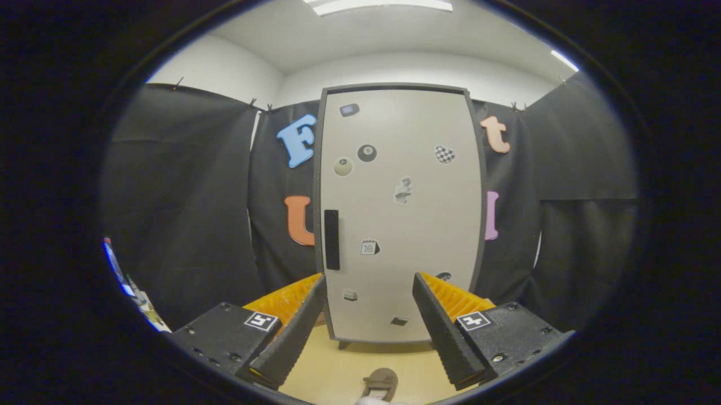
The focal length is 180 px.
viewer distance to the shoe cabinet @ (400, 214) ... 387 mm.
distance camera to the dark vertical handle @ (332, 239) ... 398 mm.
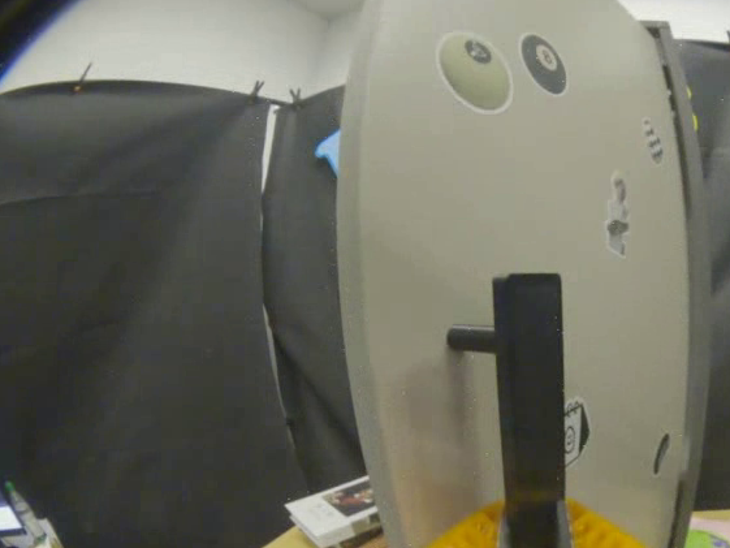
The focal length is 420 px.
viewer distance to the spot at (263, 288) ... 1307 mm.
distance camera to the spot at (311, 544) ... 774 mm.
